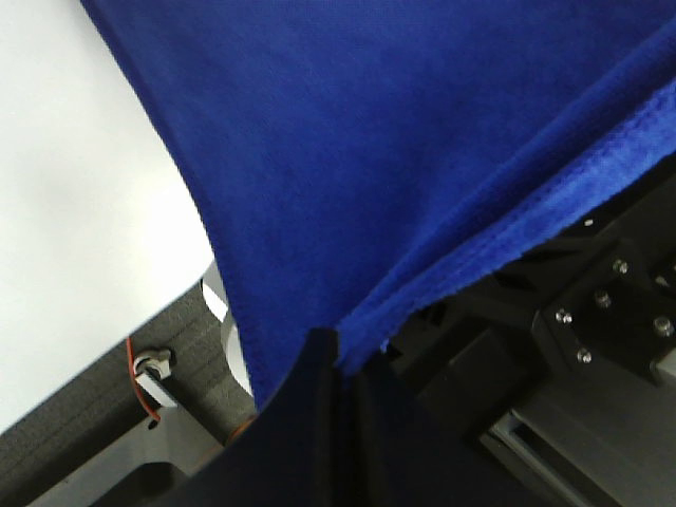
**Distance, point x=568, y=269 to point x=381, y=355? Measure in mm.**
276

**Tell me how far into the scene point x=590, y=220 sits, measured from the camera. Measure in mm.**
402

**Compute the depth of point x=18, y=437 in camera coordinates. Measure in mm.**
1020

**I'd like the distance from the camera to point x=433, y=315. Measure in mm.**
447

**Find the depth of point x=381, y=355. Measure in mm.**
102

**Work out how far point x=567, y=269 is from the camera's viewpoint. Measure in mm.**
339

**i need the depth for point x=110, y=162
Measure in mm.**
251

